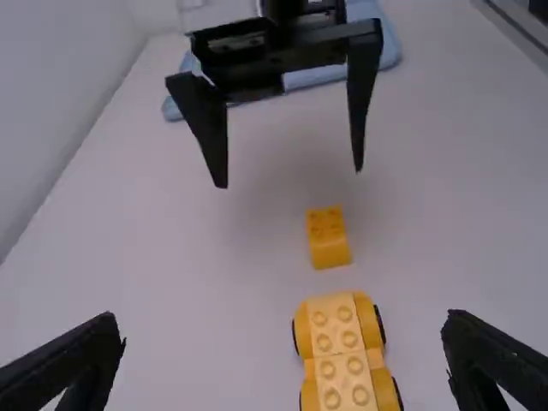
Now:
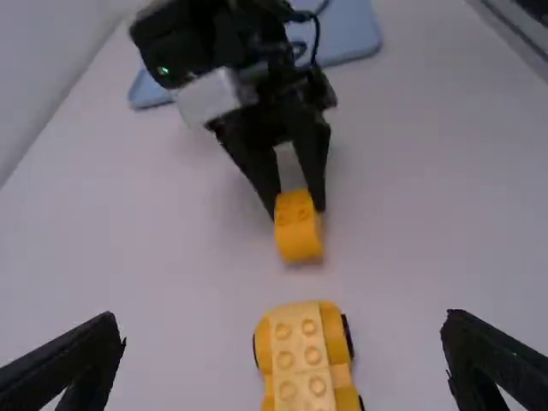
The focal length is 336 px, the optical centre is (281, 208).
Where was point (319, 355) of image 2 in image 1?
[355, 339]
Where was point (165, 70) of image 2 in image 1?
moved
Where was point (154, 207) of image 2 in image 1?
[191, 210]
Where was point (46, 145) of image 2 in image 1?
[86, 154]
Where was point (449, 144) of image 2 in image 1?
[470, 149]
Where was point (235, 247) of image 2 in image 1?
[268, 246]
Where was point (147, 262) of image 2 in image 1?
[187, 260]
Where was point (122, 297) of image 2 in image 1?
[164, 292]
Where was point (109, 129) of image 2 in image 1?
[144, 140]
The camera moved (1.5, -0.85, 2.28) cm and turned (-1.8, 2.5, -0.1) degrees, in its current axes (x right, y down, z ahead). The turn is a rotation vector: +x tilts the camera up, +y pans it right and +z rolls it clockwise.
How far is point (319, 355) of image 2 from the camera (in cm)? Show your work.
Same point in image 1: (355, 339)
Lens distortion: small
Without the rotation = (355, 339) rotated by (1.8, -2.5, 0.1) degrees = (339, 326)
Parallax in y = 326 - 355 = -29 px
Pixels from centre = 326 - 208 = 118 px
Depth = (focal length × move down - pixels from centre × move ahead) / parallax = (336 × (-0.85) - 118 × 2.28) / (-29) = (-285.6 - 269.04) / (-29) = -554.64 / (-29) = 19.1 cm
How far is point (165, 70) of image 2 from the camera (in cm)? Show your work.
Same point in image 1: it moved, so can't triangulate
Estimated depth ≈ 20.3 cm
